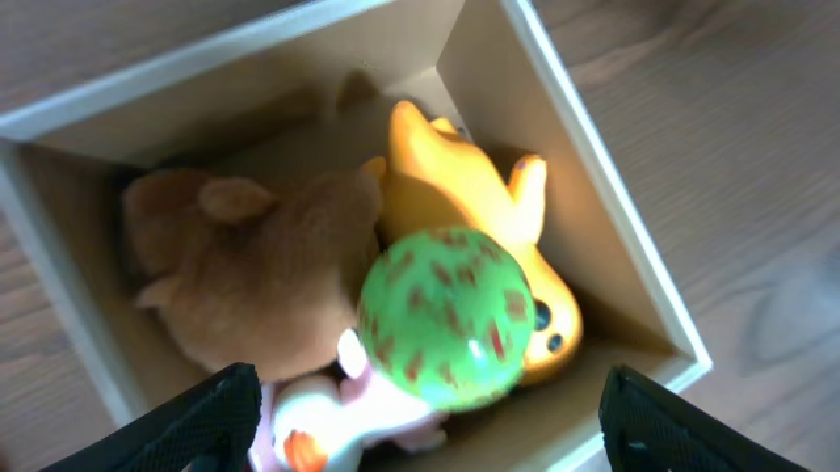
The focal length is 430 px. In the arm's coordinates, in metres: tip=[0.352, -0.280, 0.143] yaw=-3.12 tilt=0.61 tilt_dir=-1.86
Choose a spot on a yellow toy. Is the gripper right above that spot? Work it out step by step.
Yellow toy: at (444, 189)
Going straight down, the gripper lands at: (394, 358)
Offset right in the image ≈ 0.026 m
Offset up in the image ≈ 0.065 m
Image right, in the arm's axes = (cos(yaw), sin(yaw)) = (cos(-3.12), sin(-3.12)) = (-1.000, -0.022)
Image up, in the arm's axes = (-sin(yaw), cos(yaw)) = (0.022, -1.000)
Move = offset right × image right + offset up × image up = 0.026 × (-1.000, -0.022) + 0.065 × (0.022, -1.000) = (-0.025, -0.066) m
Target = tip + move = (0.352, -0.280) + (-0.025, -0.066) = (0.327, -0.346) m
Distance to move = √((-0.025)² + (-0.066)²) = 0.071 m
Lined up (within 0.02 m)? 0.071 ≥ 0.02, so no
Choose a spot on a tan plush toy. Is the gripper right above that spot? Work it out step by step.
Tan plush toy: at (255, 260)
Going straight down, the gripper lands at: (394, 358)
Offset right in the image ≈ -0.048 m
Offset up in the image ≈ 0.032 m
Image right, in the arm's axes = (cos(yaw), sin(yaw)) = (cos(-3.12), sin(-3.12)) = (-1.000, -0.022)
Image up, in the arm's axes = (-sin(yaw), cos(yaw)) = (0.022, -1.000)
Move = offset right × image right + offset up × image up = -0.048 × (-1.000, -0.022) + 0.032 × (0.022, -1.000) = (0.049, -0.031) m
Target = tip + move = (0.352, -0.280) + (0.049, -0.031) = (0.401, -0.311) m
Distance to move = √(0.049² + (-0.031)²) = 0.058 m
Lined up (within 0.02 m)? 0.058 ≥ 0.02, so no
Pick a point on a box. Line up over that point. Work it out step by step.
Box: at (260, 104)
Going straight down, the gripper lands at: (394, 358)
Offset right in the image ≈ -0.055 m
Offset up in the image ≈ 0.105 m
Image right, in the arm's axes = (cos(yaw), sin(yaw)) = (cos(-3.12), sin(-3.12)) = (-1.000, -0.022)
Image up, in the arm's axes = (-sin(yaw), cos(yaw)) = (0.022, -1.000)
Move = offset right × image right + offset up × image up = -0.055 × (-1.000, -0.022) + 0.105 × (0.022, -1.000) = (0.057, -0.104) m
Target = tip + move = (0.352, -0.280) + (0.057, -0.104) = (0.409, -0.384) m
Distance to move = √(0.057² + (-0.104)²) = 0.119 m
Lined up before the move (within 0.02 m)? 0.119 ≥ 0.02, so no
